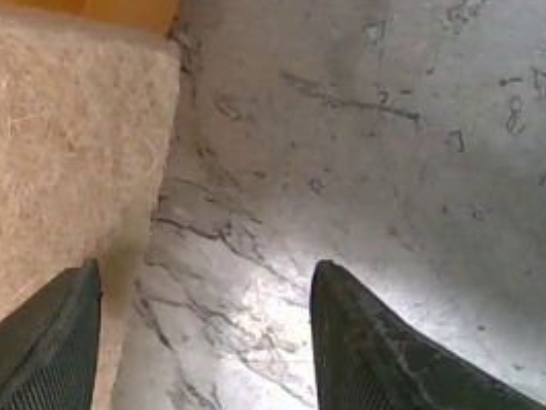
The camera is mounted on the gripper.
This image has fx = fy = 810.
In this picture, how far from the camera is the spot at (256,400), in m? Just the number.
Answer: 0.221
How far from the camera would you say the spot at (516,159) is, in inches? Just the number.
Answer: 7.7
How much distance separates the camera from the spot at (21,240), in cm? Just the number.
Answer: 14.0
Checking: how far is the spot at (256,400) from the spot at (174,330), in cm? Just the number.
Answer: 3.0
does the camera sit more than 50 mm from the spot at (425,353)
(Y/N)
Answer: Y
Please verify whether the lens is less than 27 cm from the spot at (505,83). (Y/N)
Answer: Y
